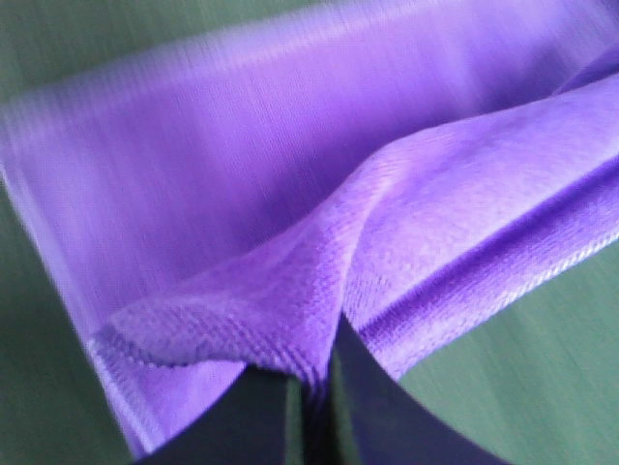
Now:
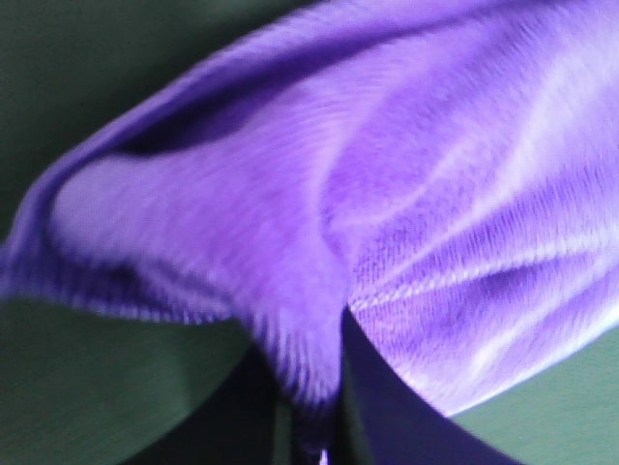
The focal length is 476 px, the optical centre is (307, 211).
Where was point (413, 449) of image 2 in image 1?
on the gripper
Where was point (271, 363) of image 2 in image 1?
on the gripper
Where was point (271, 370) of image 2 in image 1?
on the gripper
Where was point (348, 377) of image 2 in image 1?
on the gripper
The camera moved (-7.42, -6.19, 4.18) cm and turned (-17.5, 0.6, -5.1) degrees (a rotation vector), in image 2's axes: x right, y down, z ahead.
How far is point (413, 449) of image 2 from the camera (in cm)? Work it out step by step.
In image 1: it moves with the camera, so can't triangulate
Depth ≈ 6.1 cm
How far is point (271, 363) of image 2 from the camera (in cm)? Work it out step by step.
In image 1: it moves with the camera, so can't triangulate
Depth ≈ 8.4 cm
